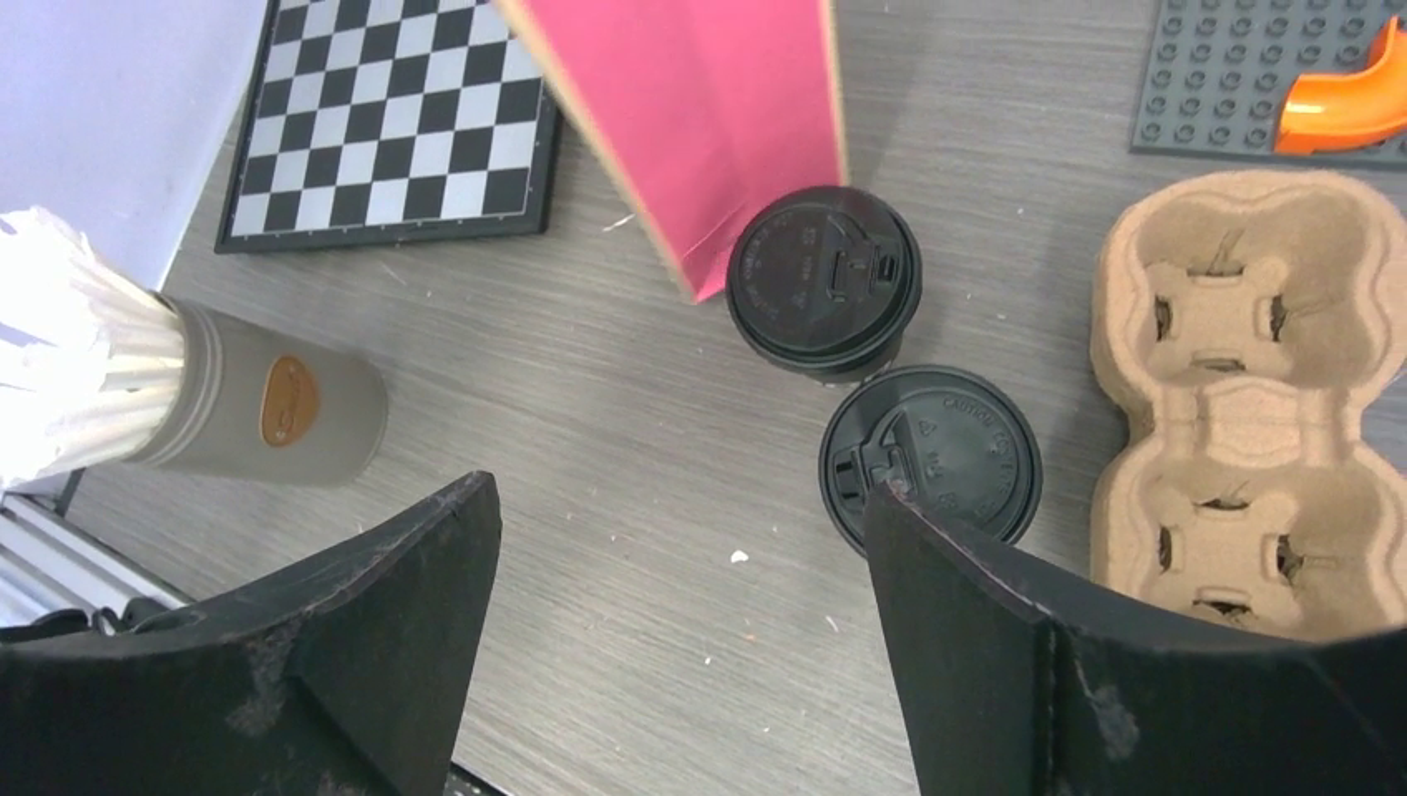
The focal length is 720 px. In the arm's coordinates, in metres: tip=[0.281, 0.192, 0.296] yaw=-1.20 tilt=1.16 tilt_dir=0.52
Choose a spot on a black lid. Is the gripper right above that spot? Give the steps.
Black lid: at (929, 430)
Spot straight below the gripper: (847, 559)
Offset right in the image ≈ 0.050 m
Offset up in the image ≈ 0.046 m
Image right, in the arm's axes = (cos(yaw), sin(yaw)) = (cos(-1.20), sin(-1.20)) = (0.362, -0.932)
Image up, in the arm's axes = (-sin(yaw), cos(yaw)) = (0.932, 0.362)
Move = offset right × image right + offset up × image up = 0.050 × (0.362, -0.932) + 0.046 × (0.932, 0.362) = (0.061, -0.030) m
Target = tip + move = (0.281, 0.192) + (0.061, -0.030) = (0.342, 0.162) m
Length of the move = √(0.061² + (-0.030)²) = 0.068 m
Lined up (within 0.02 m)? 0.068 ≥ 0.02, so no
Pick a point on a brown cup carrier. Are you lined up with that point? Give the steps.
Brown cup carrier: at (1248, 339)
Spot straight below the gripper: (847, 559)
Offset right in the image ≈ 0.194 m
Offset up in the image ≈ 0.093 m
Image right, in the arm's axes = (cos(yaw), sin(yaw)) = (cos(-1.20), sin(-1.20)) = (0.362, -0.932)
Image up, in the arm's axes = (-sin(yaw), cos(yaw)) = (0.932, 0.362)
Move = offset right × image right + offset up × image up = 0.194 × (0.362, -0.932) + 0.093 × (0.932, 0.362) = (0.157, -0.147) m
Target = tip + move = (0.281, 0.192) + (0.157, -0.147) = (0.438, 0.045) m
Length of the move = √(0.157² + (-0.147)²) = 0.215 m
Lined up (within 0.02 m)? 0.215 ≥ 0.02, so no
